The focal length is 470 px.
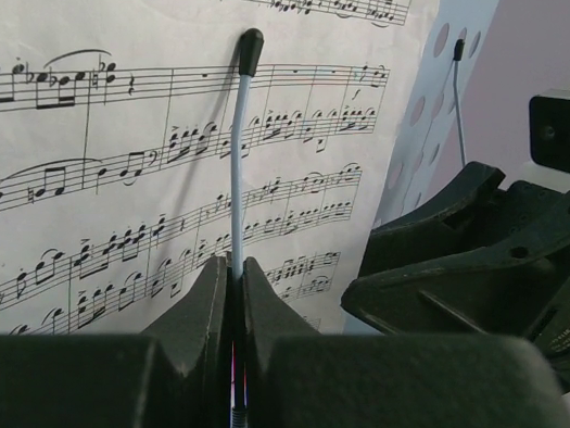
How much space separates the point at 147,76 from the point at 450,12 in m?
0.23

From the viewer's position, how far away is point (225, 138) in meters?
0.14

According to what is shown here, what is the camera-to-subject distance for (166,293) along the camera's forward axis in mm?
148

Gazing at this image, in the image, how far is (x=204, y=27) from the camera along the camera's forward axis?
0.378ft

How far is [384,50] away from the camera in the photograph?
0.19 metres

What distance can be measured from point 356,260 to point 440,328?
0.159 ft

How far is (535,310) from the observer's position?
0.723 ft

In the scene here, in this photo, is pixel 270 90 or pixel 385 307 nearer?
pixel 270 90

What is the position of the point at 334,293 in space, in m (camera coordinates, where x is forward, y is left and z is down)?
(0.235, -0.024, 0.039)

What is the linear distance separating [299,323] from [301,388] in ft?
0.19

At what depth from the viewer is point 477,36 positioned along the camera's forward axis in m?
0.35

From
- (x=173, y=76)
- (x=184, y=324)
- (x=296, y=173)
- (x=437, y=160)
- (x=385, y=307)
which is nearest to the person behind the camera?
(x=184, y=324)

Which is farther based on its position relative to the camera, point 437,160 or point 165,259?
point 437,160

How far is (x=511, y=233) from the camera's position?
251mm

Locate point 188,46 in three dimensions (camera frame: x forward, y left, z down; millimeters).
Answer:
(113, 24, -42)

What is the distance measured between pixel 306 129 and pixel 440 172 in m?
0.28

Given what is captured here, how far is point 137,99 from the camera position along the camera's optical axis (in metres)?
0.11

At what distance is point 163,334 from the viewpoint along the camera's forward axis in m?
0.08

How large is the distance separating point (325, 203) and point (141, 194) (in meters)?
0.10

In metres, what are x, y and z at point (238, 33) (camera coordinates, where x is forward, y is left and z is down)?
(0.125, 0.013, -0.049)

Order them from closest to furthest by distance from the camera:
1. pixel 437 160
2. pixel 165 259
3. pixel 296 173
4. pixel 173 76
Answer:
pixel 173 76 < pixel 165 259 < pixel 296 173 < pixel 437 160

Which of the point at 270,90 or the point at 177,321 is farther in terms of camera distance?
the point at 270,90

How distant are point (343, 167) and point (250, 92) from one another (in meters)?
0.07
